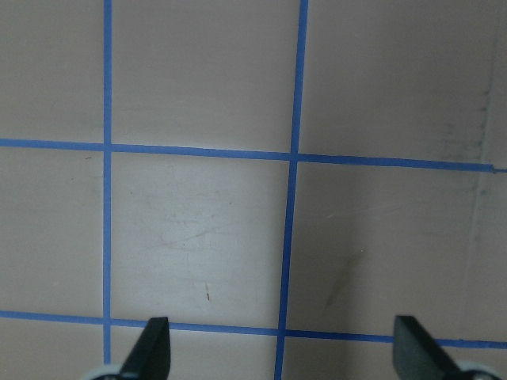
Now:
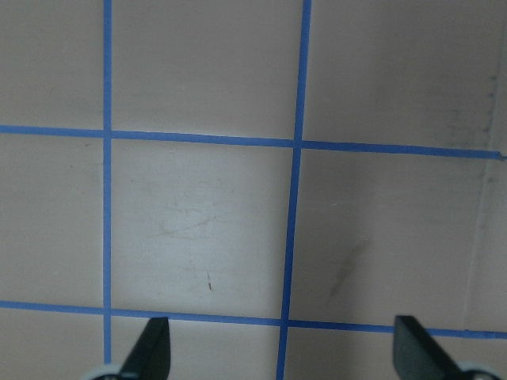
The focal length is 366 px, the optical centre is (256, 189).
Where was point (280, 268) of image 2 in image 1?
[277, 279]
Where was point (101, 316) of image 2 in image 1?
[101, 326]
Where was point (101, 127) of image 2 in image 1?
[101, 141]
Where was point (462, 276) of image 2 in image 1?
[456, 287]
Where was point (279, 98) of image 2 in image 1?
[276, 112]
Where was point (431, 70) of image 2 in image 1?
[425, 85]
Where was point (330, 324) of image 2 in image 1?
[327, 334]
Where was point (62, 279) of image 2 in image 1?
[63, 290]
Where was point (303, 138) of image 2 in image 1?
[299, 152]
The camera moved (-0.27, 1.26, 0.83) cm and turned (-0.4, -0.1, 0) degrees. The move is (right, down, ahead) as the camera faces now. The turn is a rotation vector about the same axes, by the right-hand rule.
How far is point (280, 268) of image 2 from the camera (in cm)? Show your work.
Same point in image 1: (277, 279)
Lens distortion: small
With the camera's turn undone = (277, 279) rotated by (0.4, 0.1, 0) degrees = (278, 276)
Disparity in y = 276 − 268 = 8 px, too small to triangulate
Depth ≈ 48.6 cm
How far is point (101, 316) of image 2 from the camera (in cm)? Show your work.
Same point in image 1: (101, 326)
Lens distortion: small
With the camera's turn undone = (101, 326) rotated by (0.4, 0.1, 0) degrees = (102, 323)
Disparity in y = 323 − 316 = 7 px, too small to triangulate
Depth ≈ 50.2 cm
